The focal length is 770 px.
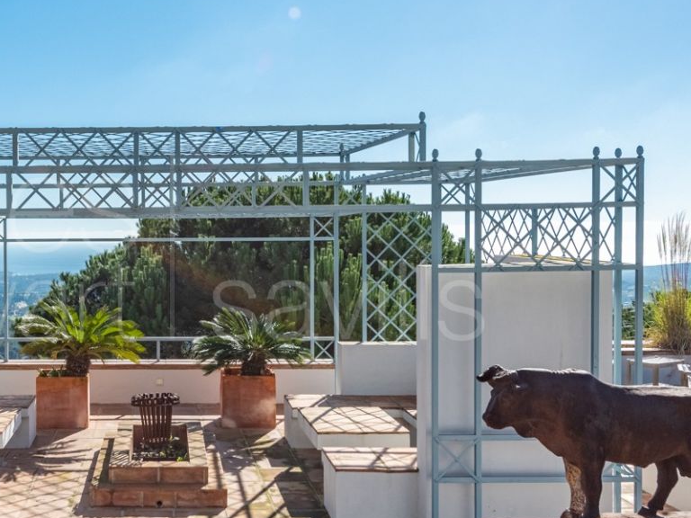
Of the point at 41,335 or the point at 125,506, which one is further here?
the point at 41,335

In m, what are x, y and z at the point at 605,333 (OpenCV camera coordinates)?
(1.95, 0.59, 6.80)

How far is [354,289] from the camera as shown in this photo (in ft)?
43.7

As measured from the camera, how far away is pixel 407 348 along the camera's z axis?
9508 mm

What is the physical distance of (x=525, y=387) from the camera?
367 cm

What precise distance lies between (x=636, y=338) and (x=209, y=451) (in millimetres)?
3860

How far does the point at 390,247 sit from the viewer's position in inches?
363

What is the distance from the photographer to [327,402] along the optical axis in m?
8.58

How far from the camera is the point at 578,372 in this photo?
3.59m

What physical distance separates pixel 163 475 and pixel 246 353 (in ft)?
10.2

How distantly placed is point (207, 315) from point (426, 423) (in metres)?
10.7

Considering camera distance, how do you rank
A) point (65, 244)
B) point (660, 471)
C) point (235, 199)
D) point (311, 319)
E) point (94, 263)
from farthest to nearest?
point (94, 263)
point (311, 319)
point (65, 244)
point (235, 199)
point (660, 471)

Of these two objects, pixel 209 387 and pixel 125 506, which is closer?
pixel 125 506

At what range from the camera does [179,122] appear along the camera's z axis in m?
7.70

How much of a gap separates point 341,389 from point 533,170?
3931 millimetres

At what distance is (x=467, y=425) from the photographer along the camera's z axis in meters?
6.41

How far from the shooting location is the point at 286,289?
51.8ft

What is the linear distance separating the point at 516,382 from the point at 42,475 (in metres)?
5.38

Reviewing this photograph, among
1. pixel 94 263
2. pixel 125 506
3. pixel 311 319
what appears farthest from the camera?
pixel 94 263

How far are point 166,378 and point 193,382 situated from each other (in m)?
0.39

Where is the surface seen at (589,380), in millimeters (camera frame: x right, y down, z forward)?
(995, 528, 3701)

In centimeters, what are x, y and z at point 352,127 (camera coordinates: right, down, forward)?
(2, -143, 862)

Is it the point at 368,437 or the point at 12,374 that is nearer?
the point at 368,437
